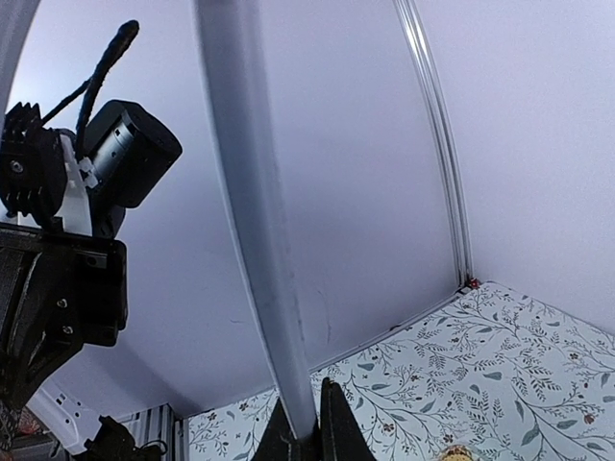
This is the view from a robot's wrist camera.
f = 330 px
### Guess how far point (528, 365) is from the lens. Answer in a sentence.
Point (528, 365) appears at a camera distance of 39.2cm.

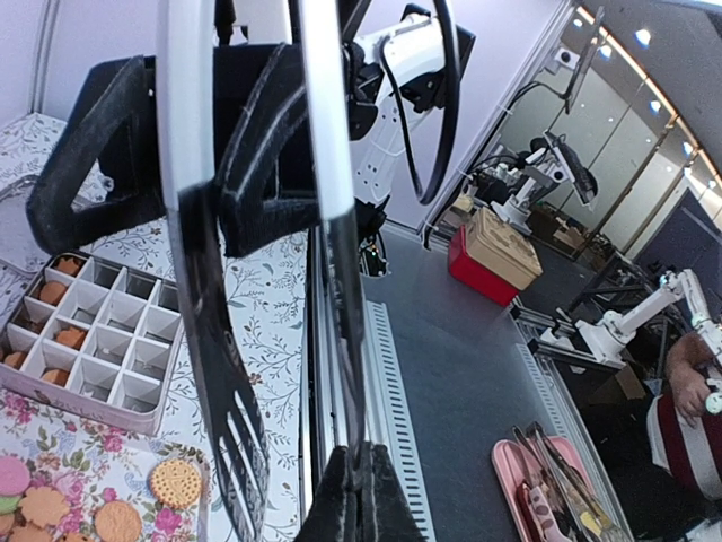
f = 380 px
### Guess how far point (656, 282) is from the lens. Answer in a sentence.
Point (656, 282) appears at a camera distance of 269.1cm.

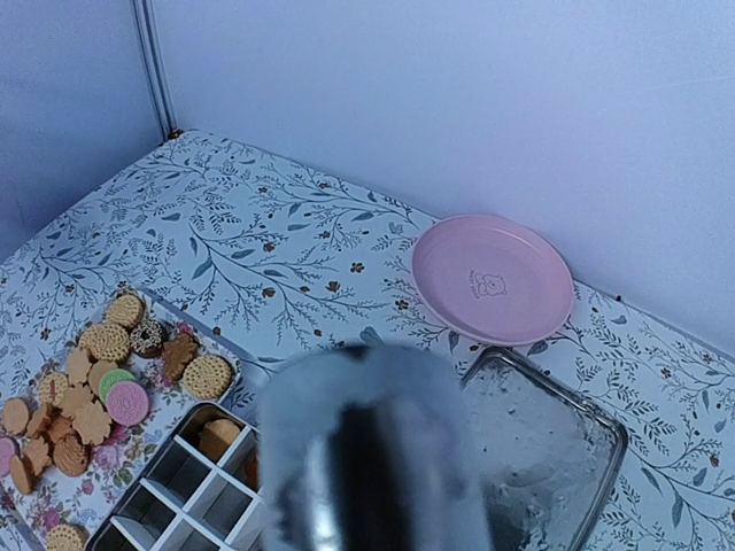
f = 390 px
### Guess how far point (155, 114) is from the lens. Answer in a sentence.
Point (155, 114) appears at a camera distance of 69.4cm.

